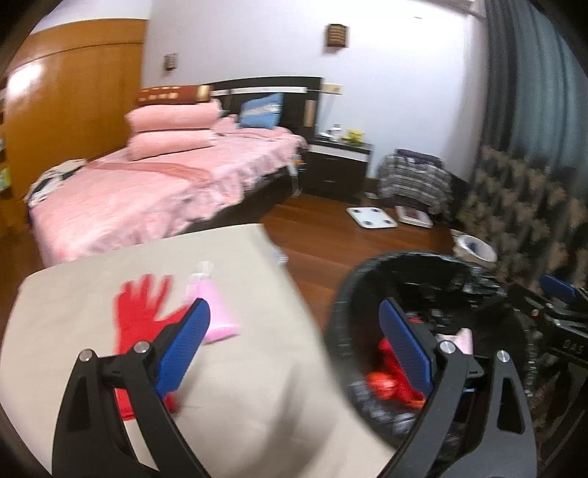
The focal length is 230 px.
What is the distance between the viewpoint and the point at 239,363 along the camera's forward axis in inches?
8.18

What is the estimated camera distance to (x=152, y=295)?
0.870 ft

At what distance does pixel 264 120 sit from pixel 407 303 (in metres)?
1.838

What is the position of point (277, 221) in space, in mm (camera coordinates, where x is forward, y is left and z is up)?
(1487, 116, 131)

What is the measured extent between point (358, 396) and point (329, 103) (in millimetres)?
2136

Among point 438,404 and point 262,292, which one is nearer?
point 438,404

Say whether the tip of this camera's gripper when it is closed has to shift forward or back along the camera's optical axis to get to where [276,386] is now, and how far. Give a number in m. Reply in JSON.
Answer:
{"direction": "forward", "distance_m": 0.058}

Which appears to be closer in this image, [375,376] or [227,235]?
[375,376]

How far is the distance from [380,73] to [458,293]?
197.8cm

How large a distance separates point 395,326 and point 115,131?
3.834 m

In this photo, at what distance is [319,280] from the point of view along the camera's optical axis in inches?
42.14

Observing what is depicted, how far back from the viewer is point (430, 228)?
1586mm

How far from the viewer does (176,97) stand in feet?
3.438

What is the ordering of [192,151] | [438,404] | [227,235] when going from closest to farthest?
1. [438,404]
2. [227,235]
3. [192,151]

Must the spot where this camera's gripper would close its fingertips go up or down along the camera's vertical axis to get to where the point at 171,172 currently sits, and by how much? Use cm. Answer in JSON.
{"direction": "up", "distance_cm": 34.8}

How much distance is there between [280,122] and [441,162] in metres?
1.489

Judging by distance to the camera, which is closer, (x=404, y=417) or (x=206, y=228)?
(x=404, y=417)

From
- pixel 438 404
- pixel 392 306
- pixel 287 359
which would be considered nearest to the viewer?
pixel 438 404

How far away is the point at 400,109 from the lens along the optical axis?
5.141 feet

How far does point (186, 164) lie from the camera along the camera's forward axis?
1003mm

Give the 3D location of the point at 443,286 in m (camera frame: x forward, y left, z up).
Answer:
(0.354, -0.280, -0.084)

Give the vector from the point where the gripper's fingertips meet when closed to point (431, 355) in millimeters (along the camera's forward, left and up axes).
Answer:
(-67, -49, -6)

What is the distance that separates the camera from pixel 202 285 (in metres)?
0.291

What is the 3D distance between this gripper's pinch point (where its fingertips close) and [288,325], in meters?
0.140

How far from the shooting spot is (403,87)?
4.763ft

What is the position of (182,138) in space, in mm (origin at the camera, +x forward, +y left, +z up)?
(1187, 704, 647)

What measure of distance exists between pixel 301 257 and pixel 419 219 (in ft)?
3.484
